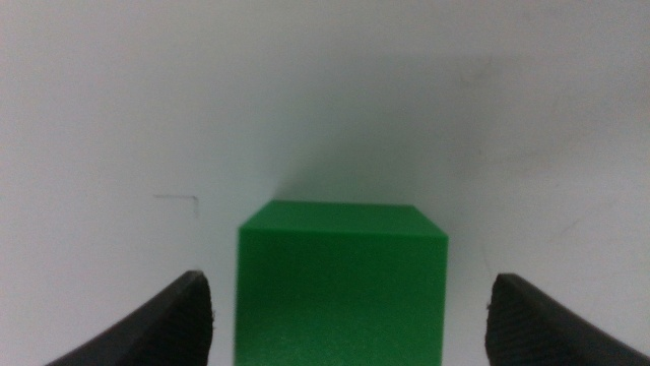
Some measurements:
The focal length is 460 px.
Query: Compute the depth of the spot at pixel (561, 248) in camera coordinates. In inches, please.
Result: 6.3 inches
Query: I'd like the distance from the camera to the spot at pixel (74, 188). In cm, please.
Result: 16.0 centimetres
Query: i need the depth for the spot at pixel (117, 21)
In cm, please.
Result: 15.3 centimetres
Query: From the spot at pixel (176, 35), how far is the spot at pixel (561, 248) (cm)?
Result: 15.0 centimetres
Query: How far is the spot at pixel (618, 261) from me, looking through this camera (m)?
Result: 0.161 metres
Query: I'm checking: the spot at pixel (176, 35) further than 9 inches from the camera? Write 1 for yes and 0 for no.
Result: 0
